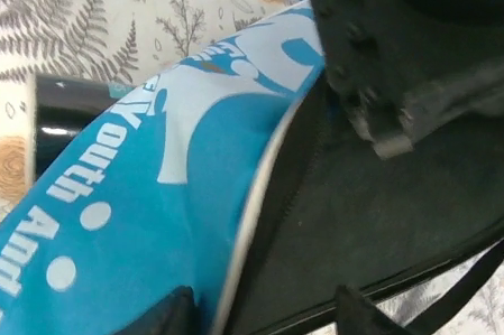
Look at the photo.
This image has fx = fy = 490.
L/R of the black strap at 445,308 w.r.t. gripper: Right.
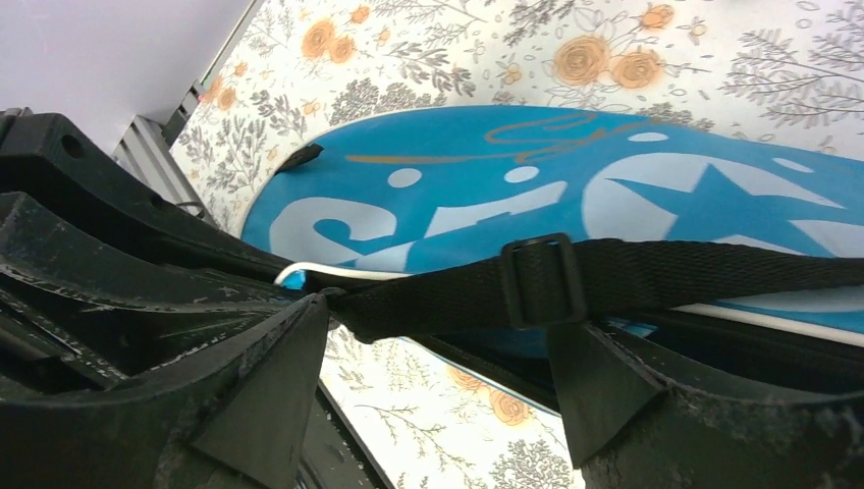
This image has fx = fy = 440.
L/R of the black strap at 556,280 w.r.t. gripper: Right.
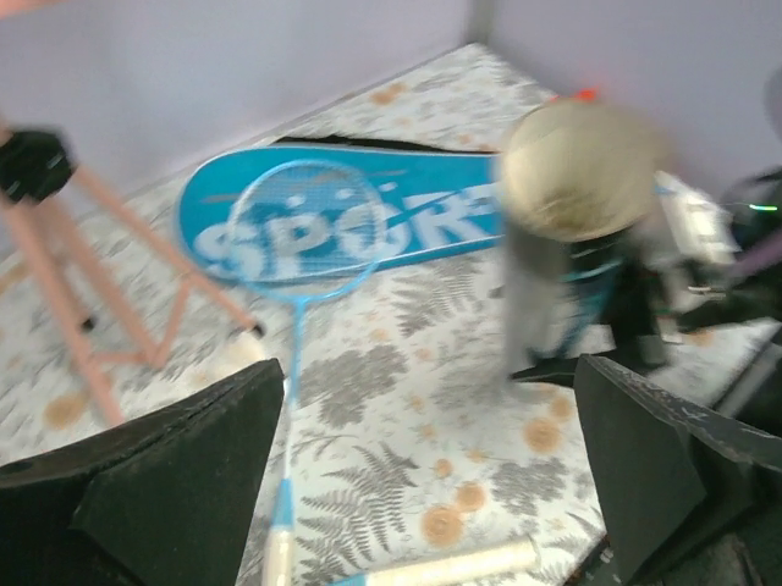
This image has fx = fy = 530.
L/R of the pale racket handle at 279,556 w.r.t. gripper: Left.
